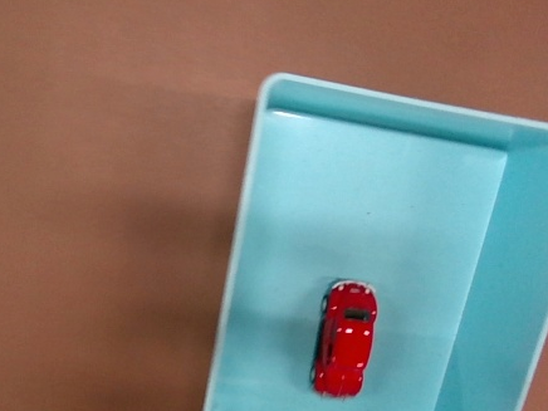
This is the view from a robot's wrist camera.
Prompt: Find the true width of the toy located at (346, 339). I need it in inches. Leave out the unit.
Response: 1.9

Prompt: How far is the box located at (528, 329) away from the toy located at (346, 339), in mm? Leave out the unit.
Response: 140

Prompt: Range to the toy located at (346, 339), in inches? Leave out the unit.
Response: 16.7

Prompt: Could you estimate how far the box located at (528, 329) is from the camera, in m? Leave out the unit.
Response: 0.372

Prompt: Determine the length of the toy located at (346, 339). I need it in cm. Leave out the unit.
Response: 10.8

